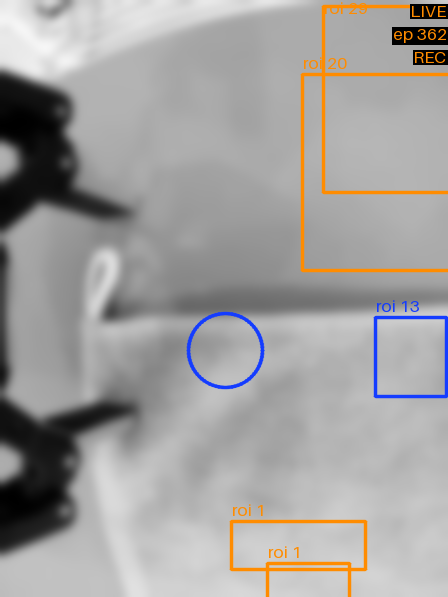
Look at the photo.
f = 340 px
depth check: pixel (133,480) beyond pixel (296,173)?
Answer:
yep
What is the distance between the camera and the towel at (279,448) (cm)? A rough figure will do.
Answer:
12 cm
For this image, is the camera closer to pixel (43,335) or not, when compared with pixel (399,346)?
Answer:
nope
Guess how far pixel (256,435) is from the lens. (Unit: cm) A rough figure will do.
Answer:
12 cm
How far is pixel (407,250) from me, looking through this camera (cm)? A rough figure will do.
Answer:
11 cm
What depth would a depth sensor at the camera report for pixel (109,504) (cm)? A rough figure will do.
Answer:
15 cm
